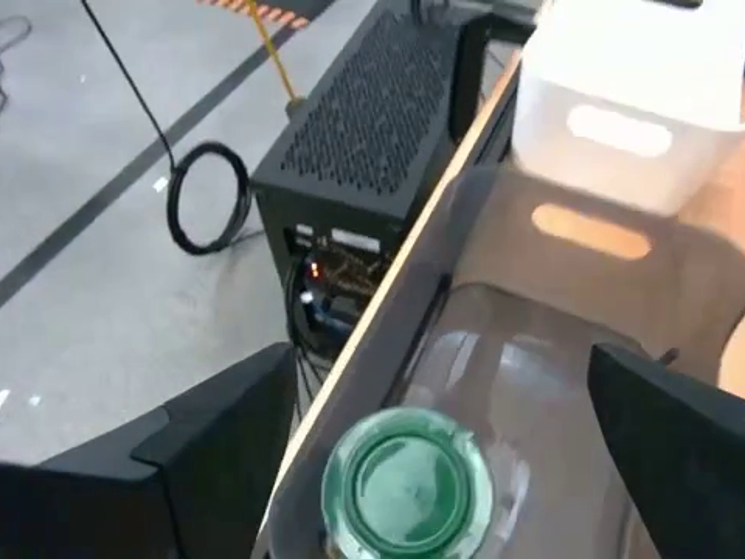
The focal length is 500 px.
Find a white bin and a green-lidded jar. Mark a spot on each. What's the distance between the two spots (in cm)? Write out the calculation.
White bin: pixel (629, 126), depth ≈ 28.4 cm
Green-lidded jar: pixel (408, 482), depth ≈ 12.6 cm
Difference in the image plane ≈ 19.0 cm
Depth difference = 28.4 - 12.6 = 15.8 cm
Distance = sqrt(difference in the image plane^2 + depth difference^2) = sqrt(19.0^2 + 15.8^2) = 24.7 cm
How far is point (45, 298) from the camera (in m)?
1.272
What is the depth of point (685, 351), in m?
0.244
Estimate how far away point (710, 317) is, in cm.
22.5
